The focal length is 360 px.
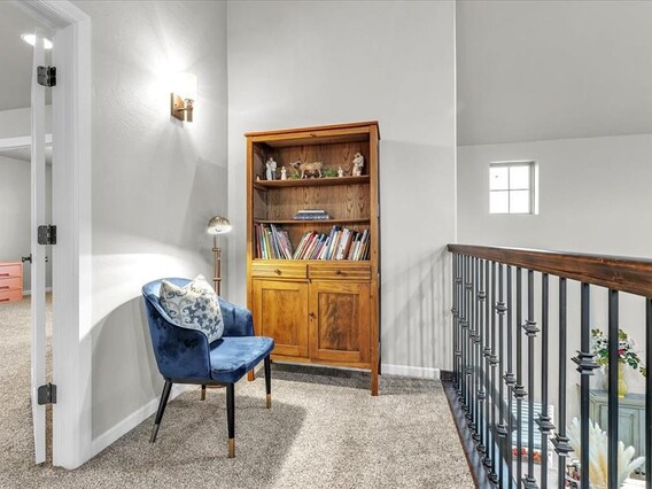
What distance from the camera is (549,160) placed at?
175 inches

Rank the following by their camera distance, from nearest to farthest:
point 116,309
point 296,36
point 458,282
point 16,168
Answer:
point 116,309 → point 458,282 → point 296,36 → point 16,168

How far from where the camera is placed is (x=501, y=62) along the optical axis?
12.6 ft

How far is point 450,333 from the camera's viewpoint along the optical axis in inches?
109

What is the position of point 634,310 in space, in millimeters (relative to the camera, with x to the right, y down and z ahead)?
(3545, 761, 4246)

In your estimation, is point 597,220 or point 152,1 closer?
point 152,1

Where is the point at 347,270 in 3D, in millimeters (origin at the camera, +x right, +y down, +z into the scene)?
(145, 180, 2499)

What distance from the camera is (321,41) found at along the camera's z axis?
2942 millimetres

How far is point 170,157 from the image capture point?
234cm

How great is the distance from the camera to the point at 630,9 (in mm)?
3289

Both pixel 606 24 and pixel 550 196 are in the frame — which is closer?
pixel 606 24

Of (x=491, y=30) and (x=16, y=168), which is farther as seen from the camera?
(x=16, y=168)

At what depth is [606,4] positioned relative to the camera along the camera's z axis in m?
3.27

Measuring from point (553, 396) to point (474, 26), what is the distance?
432 centimetres

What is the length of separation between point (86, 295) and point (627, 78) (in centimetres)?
519

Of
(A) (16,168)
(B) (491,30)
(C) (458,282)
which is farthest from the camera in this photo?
(A) (16,168)

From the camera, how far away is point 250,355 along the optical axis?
1.90 m

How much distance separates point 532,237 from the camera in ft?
14.7

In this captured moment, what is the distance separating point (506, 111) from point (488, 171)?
0.71 metres

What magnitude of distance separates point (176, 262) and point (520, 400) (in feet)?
6.87

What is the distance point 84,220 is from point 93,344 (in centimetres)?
61

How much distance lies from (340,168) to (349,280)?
91cm

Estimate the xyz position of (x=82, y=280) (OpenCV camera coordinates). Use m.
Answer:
(-1.16, 0.17, 1.65)
